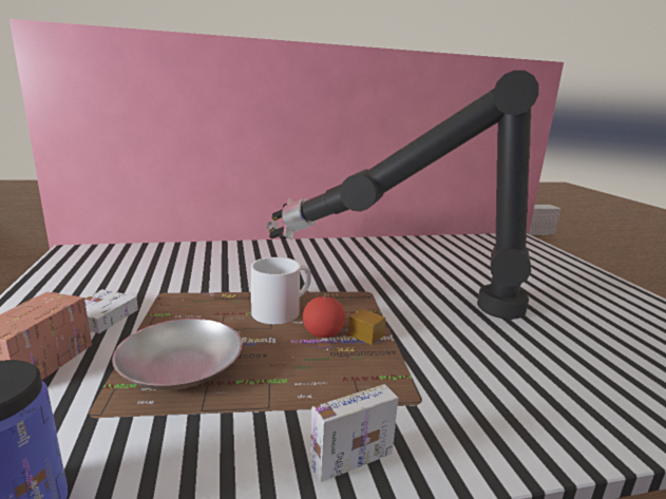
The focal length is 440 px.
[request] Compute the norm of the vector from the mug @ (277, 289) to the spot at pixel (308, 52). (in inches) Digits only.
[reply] 23.9
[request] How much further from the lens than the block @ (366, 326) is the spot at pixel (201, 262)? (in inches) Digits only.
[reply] 11.7
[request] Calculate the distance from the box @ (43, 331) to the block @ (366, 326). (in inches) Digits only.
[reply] 17.1
